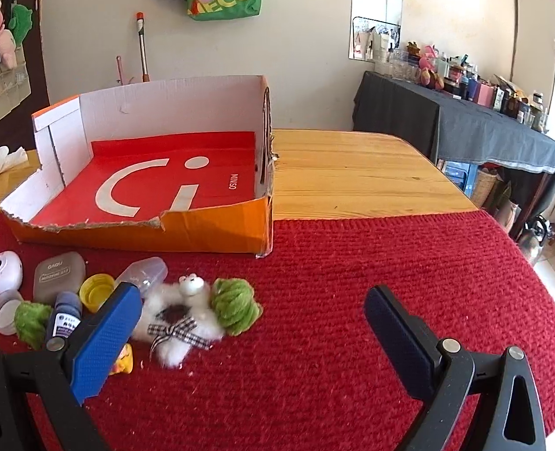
> Would you say point (x=478, y=269) or point (x=91, y=353) is farther from the camera? Format: JSON
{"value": "point (x=478, y=269)"}
> Would you say point (x=31, y=196) or point (x=277, y=24) is farther from the camera? Format: JSON
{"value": "point (x=277, y=24)"}
> Would you say point (x=165, y=323) or point (x=369, y=37) is farther from the camera? Format: JSON
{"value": "point (x=369, y=37)"}
> how far away is point (x=241, y=253) from the camera in this shot
(in inches) No need to be exact. Format: JSON
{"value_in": 9}
> Estimate the distance that separates point (x=241, y=253) and point (x=31, y=196). (in inches) No need to be exact. Format: JSON
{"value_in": 10}
